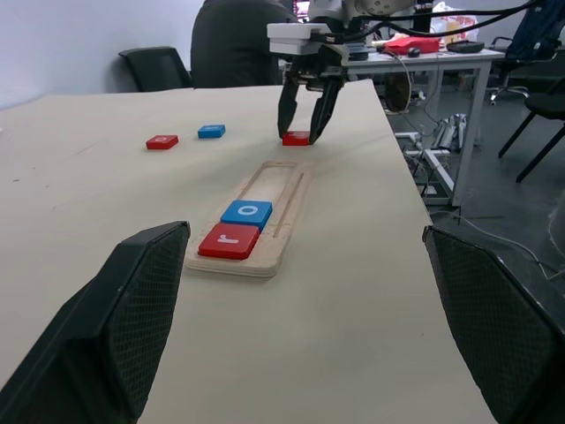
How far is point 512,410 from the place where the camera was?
0.06m

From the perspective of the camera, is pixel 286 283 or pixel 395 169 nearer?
pixel 286 283

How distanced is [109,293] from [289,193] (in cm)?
21.6

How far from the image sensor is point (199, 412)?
0.11 meters

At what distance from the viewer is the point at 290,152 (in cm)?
36.6

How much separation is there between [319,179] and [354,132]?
15.7 centimetres

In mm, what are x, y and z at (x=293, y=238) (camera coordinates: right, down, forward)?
(8, 16, 221)

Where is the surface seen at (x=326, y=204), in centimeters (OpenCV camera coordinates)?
(3.4, -0.7, 25.8)

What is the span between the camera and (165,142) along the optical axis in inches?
16.04

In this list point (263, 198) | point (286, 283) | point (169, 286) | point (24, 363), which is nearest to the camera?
point (24, 363)

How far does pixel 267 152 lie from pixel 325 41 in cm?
12.4

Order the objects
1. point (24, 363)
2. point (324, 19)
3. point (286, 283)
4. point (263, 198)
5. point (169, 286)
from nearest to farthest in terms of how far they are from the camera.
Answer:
1. point (24, 363)
2. point (169, 286)
3. point (286, 283)
4. point (263, 198)
5. point (324, 19)

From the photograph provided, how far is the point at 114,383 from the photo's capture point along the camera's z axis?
0.200ft

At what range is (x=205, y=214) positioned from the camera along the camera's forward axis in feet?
0.84

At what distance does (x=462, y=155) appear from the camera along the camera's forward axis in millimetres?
1413

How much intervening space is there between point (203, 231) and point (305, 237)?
6.7 centimetres

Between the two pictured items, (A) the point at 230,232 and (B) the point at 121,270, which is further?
(A) the point at 230,232

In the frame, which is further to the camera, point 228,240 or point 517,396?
point 228,240

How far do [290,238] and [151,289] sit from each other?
0.15m

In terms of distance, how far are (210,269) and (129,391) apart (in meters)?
0.13

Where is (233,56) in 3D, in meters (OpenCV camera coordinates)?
(-0.132, -0.441, 0.965)

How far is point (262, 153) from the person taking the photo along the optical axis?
36.9 centimetres

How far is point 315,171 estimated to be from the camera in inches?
12.39
